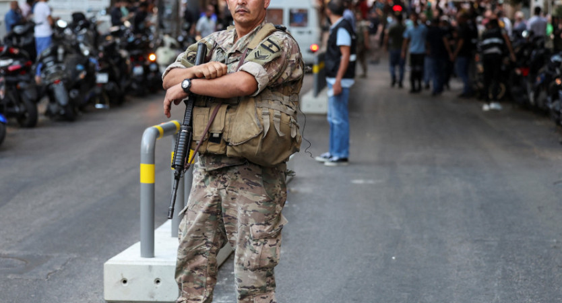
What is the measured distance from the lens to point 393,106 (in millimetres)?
20559

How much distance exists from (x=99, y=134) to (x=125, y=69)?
16.4ft

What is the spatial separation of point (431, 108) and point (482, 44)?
1.70 metres

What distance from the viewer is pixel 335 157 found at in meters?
11.9

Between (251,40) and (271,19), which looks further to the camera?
(271,19)

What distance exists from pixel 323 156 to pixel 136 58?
31.4ft

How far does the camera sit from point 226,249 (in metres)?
6.90

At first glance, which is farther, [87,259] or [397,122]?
[397,122]

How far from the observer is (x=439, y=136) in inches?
603

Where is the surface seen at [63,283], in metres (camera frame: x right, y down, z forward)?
(-1.37, 0.83, 6.22)

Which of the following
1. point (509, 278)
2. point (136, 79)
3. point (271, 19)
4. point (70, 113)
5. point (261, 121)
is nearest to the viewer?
point (261, 121)

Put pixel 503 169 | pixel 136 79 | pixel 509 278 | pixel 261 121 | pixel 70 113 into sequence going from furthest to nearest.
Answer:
1. pixel 136 79
2. pixel 70 113
3. pixel 503 169
4. pixel 509 278
5. pixel 261 121

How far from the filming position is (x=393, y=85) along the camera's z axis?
26.5 metres

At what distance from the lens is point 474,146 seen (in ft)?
46.1

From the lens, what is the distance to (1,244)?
23.9ft

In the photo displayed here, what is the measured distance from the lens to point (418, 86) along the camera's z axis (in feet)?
80.6

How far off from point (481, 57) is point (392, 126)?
5.97 metres

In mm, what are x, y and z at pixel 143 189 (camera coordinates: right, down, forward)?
(-793, 219, 5708)

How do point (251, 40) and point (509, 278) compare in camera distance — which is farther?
point (509, 278)

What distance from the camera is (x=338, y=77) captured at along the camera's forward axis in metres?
11.2

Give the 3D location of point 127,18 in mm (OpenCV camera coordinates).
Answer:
(-3488, -3017, 22492)

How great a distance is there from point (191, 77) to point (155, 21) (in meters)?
25.0

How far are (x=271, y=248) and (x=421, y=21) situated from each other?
21.1m
